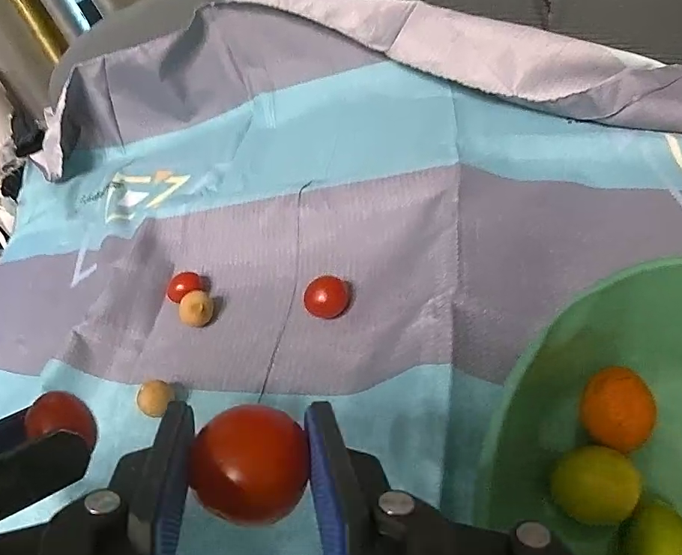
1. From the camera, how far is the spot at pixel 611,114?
The camera is 33.5 cm from the spot at pixel 611,114.
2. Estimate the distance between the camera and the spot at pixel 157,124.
60.9 cm or so.
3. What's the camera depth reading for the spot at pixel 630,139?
Somewhere near 32.3 cm.
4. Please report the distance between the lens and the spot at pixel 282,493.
Depth: 10.1 cm.
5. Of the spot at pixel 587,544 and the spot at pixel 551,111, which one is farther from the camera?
The spot at pixel 551,111, by depth.
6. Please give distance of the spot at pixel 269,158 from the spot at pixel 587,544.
43.6 cm
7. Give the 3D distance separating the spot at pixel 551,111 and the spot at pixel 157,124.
About 52.0 cm apart.
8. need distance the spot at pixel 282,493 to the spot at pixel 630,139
They're about 38.3 cm apart.
